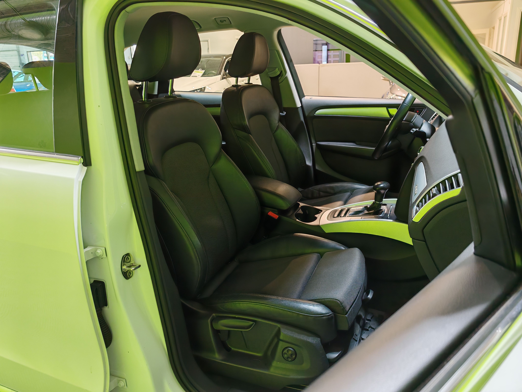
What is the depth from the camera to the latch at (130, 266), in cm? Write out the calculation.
Edge pixels: (123, 255), (135, 269)
Real span across the view: about 4.9 cm
Span in pixels = sqrt((135 - 123)^2 + (269 - 255)^2) = 18 px
Focal length: about 410 px
Depth = focal length * real span / span in pixels = 410 * 4.9 / 18 = 111.6 cm
